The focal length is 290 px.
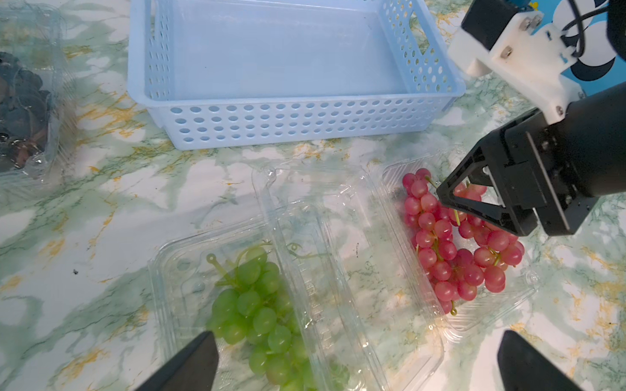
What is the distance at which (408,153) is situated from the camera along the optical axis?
0.373 metres

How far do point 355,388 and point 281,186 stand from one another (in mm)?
199

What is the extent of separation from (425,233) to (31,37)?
468mm

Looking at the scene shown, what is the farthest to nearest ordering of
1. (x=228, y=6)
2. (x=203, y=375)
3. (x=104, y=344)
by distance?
(x=228, y=6)
(x=104, y=344)
(x=203, y=375)

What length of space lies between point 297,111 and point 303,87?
108mm

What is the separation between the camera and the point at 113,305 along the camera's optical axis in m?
0.266

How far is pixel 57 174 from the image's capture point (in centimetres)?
30.0

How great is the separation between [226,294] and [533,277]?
13.89 inches

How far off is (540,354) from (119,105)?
1.303 feet

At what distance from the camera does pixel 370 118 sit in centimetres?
33.3

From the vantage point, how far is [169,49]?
1.185ft

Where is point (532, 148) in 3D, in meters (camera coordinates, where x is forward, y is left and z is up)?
(0.144, -0.122, 0.024)

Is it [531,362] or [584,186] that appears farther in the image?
[584,186]

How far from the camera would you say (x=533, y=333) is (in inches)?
11.87

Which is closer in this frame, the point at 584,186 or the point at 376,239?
the point at 584,186

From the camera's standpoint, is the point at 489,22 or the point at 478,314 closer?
the point at 489,22

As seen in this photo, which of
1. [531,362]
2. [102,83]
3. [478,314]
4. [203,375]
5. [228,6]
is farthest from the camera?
[228,6]

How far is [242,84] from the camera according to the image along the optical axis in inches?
14.73

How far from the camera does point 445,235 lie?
0.289m

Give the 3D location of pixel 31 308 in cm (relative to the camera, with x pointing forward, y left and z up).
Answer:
(25.9, 21.4, -8.1)

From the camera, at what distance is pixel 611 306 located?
1.076ft

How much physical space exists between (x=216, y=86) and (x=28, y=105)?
0.533 ft

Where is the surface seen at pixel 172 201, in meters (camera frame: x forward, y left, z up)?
(0.306, 0.136, -0.004)
